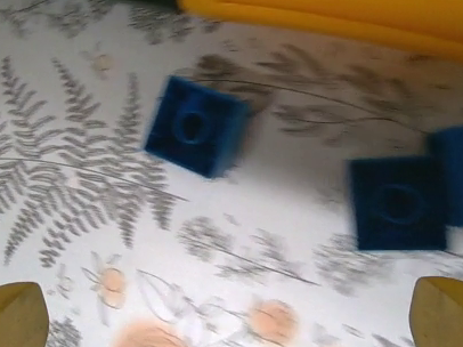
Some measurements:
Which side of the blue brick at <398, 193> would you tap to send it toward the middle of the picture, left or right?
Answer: Right.
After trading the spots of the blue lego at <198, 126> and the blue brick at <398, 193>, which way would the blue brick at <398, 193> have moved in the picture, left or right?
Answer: Left.
